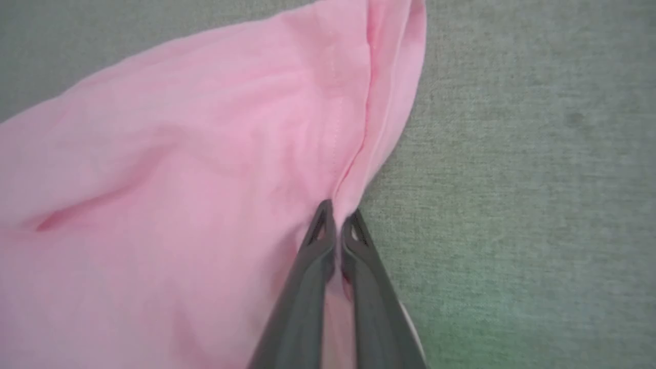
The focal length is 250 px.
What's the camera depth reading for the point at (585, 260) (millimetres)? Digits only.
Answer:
79
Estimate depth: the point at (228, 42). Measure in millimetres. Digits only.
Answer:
121
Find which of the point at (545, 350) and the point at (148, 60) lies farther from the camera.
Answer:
point at (148, 60)
